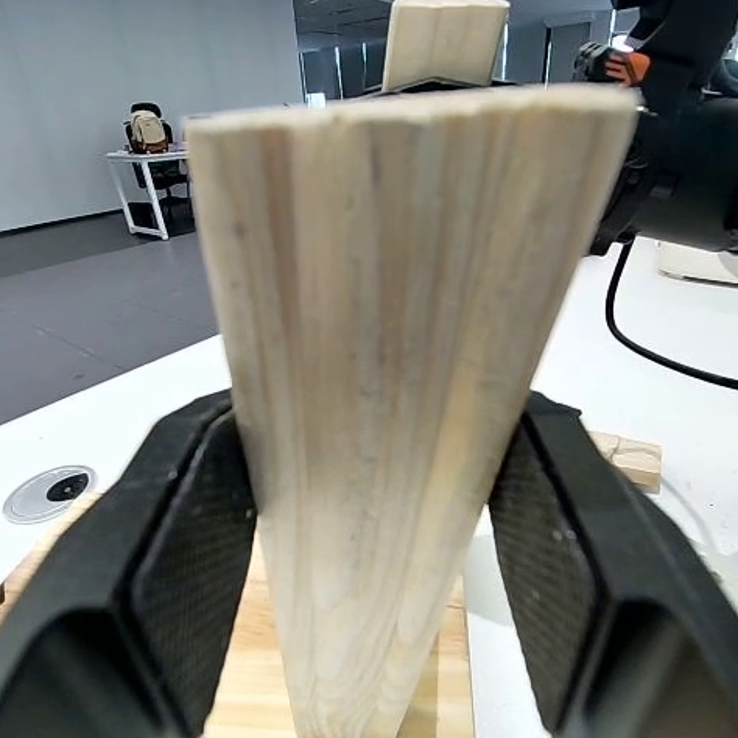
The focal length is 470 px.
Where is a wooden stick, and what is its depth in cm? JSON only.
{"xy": [446, 36], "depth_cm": 13.2}
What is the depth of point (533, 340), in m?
0.061
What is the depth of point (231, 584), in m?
0.075
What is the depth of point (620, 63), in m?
0.158
